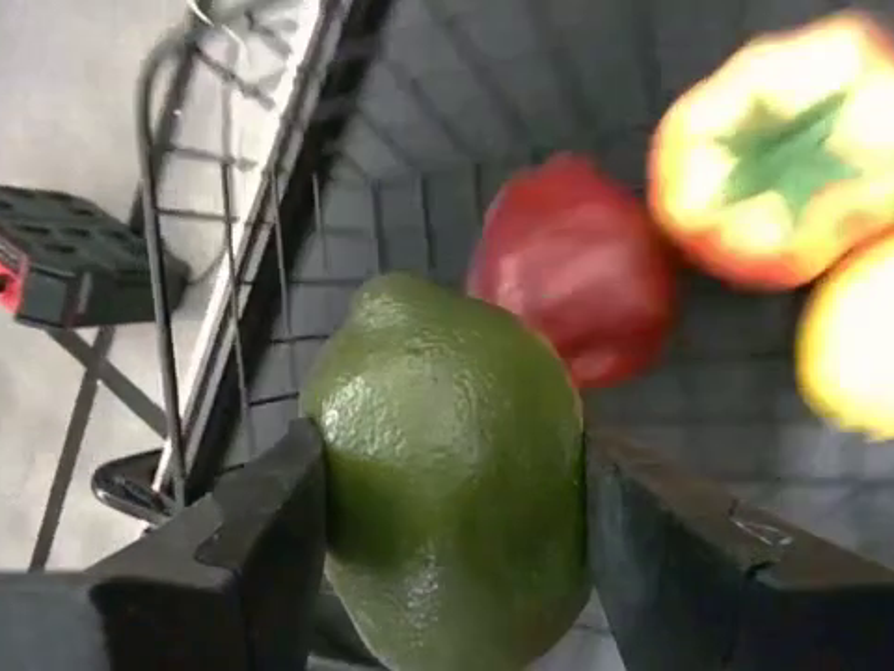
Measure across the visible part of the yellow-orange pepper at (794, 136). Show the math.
Actual size: about 6.9 cm
Opposite edges: (739, 51), (861, 240)
Size in pixels = sqrt((861 - 739)^2 + (240 - 51)^2) = 225 px
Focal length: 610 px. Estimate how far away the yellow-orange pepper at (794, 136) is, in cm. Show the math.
Distance = focal length * actual size / size in pixels = 610 * 6.9 / 225 = 18.7 cm
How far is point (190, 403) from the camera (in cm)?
36.9
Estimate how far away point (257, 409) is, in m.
0.368
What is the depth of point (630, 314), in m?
0.204
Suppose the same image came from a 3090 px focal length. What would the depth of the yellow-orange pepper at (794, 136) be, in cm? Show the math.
Distance = focal length * actual size / size in pixels = 3090 * 6.9 / 225 = 94.8 cm
